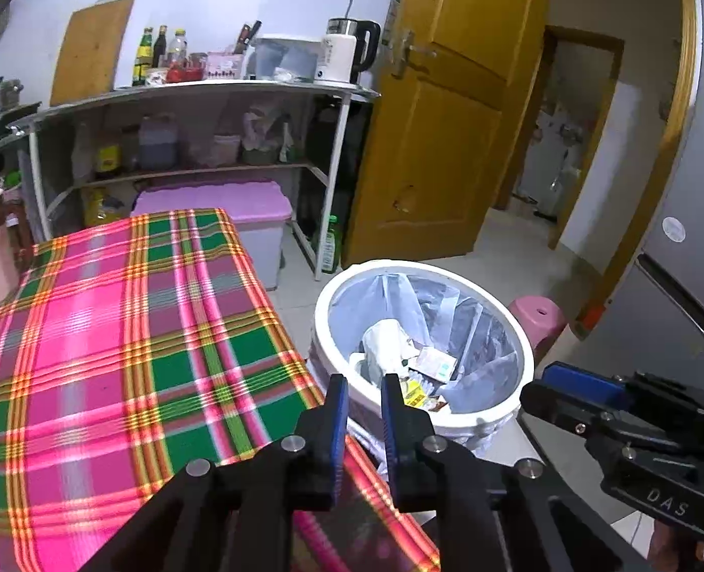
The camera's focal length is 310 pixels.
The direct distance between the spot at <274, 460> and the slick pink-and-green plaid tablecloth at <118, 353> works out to 24.4 cm.
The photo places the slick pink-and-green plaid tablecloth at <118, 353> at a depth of 21.9 cm.
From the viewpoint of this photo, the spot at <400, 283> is 41.4 cm away.
